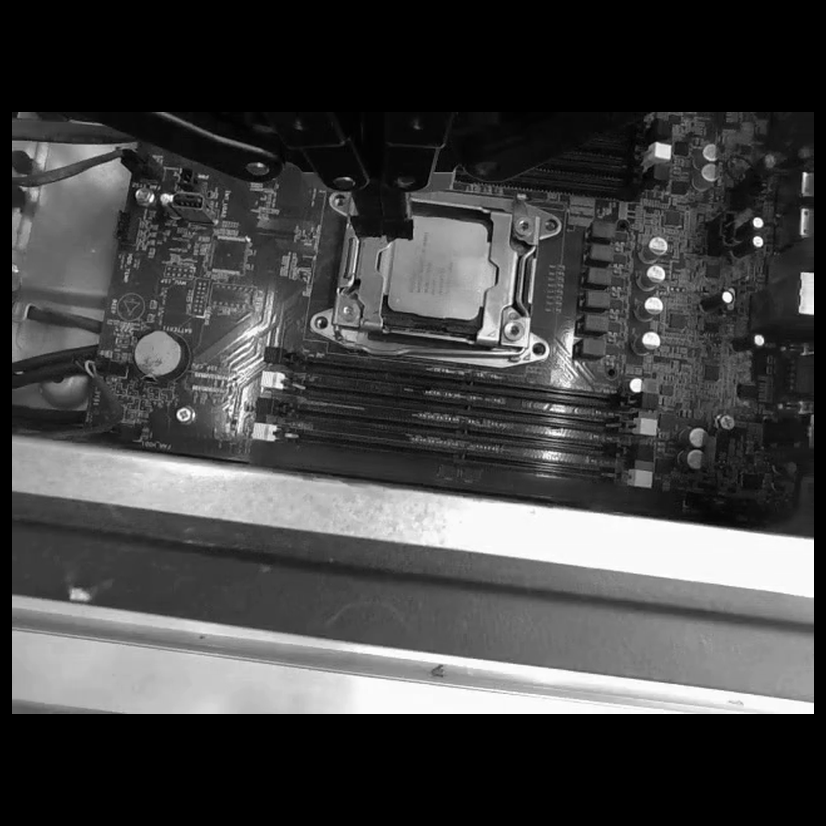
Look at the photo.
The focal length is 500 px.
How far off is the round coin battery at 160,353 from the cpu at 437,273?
About 0.123m

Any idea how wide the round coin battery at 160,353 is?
About 0.023m

